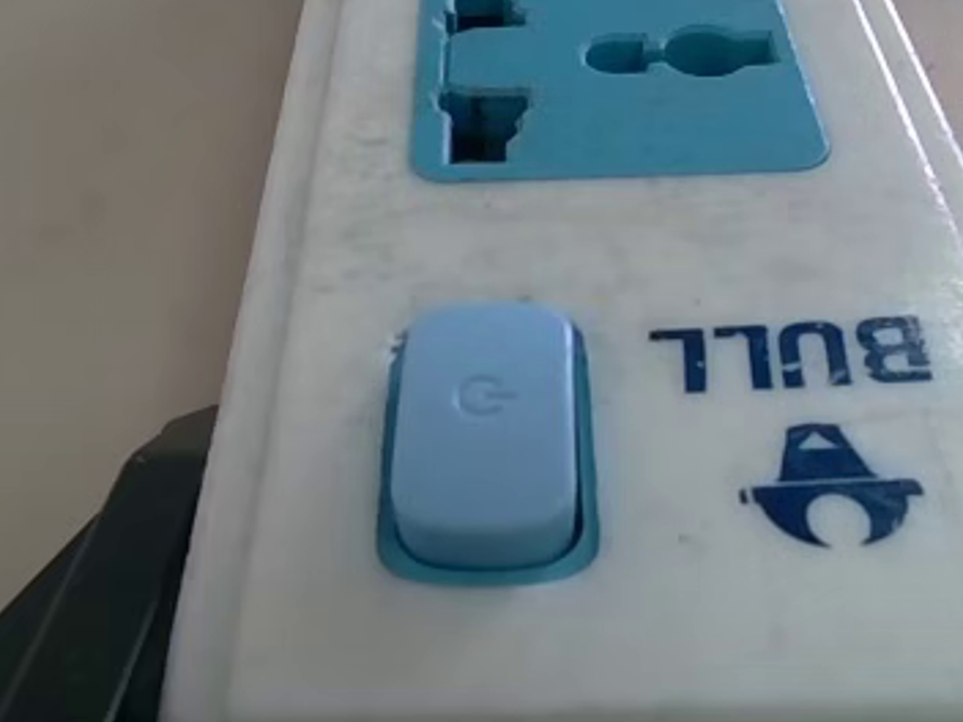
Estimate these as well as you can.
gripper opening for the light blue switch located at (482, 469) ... 1 centimetre.
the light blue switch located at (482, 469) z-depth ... 6 centimetres.
